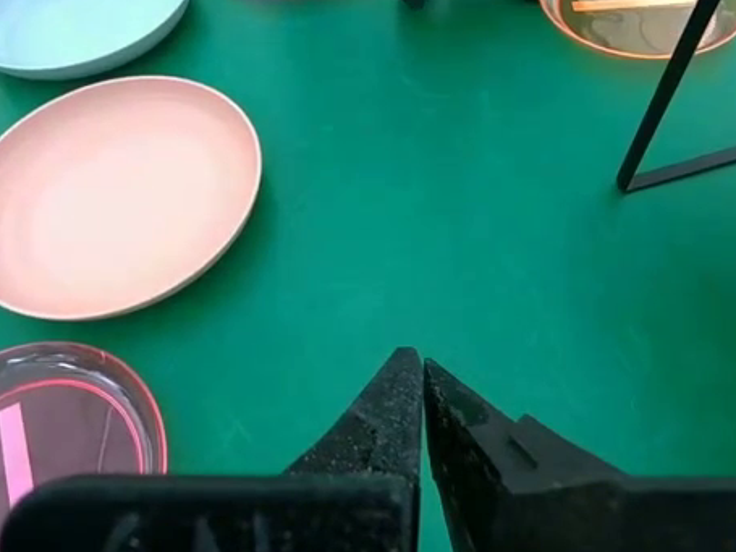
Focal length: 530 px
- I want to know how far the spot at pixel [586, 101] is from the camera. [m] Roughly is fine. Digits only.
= 0.36
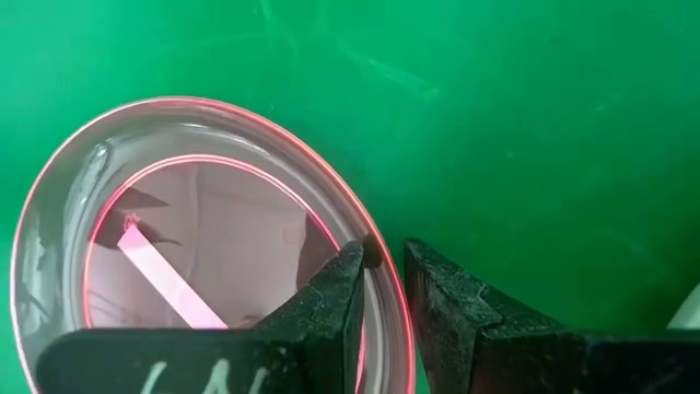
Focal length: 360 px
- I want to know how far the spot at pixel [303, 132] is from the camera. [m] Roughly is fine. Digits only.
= 0.12
